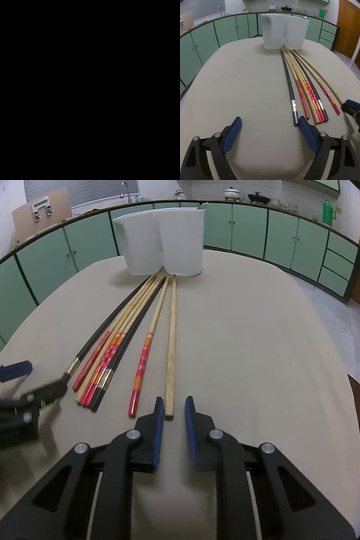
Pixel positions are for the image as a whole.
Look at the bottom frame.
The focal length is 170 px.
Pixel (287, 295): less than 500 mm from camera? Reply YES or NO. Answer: YES
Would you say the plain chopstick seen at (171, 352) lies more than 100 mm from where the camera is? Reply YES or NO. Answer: YES
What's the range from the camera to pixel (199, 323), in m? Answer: 0.187 m
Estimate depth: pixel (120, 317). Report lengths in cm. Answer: 20.1 cm
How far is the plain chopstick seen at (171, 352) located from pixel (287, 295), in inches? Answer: 8.8 in
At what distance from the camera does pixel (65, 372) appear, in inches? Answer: 6.0 in
